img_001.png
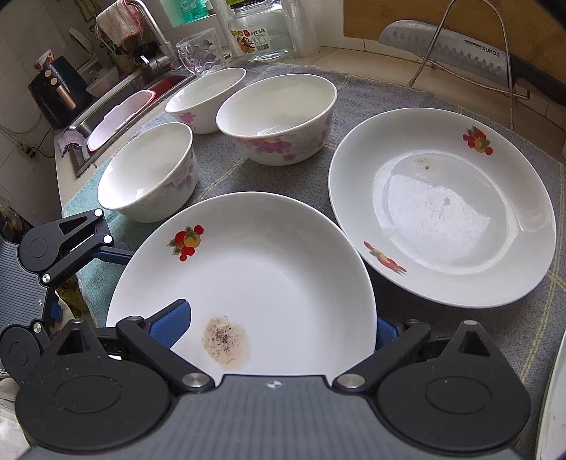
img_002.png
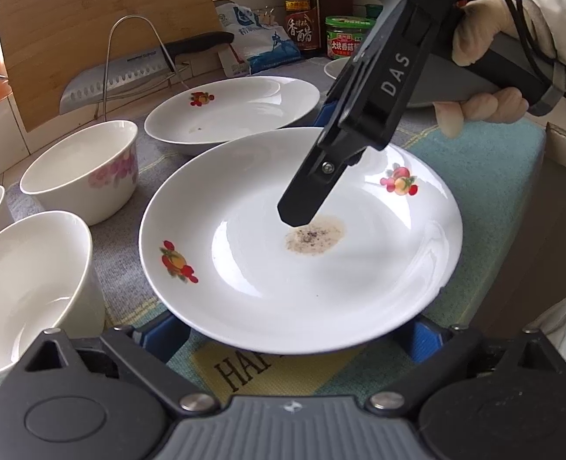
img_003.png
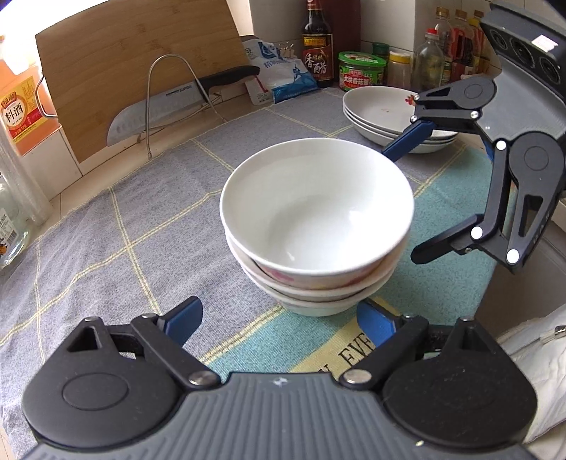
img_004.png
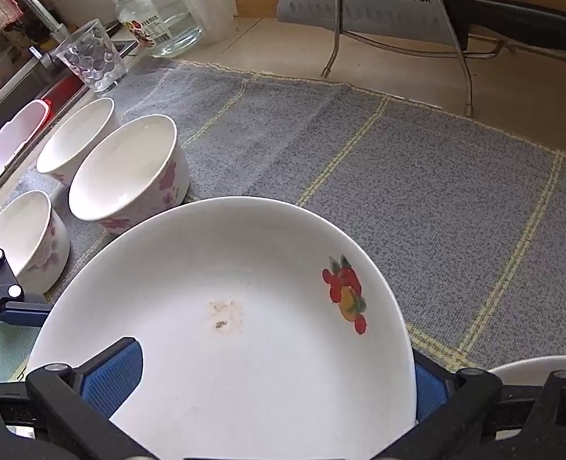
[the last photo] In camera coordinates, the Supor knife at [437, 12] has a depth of 26.0 centimeters.
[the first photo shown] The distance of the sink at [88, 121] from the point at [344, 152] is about 103.2 centimeters.
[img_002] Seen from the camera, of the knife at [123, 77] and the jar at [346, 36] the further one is the jar.
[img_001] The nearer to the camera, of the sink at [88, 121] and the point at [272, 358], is the point at [272, 358].
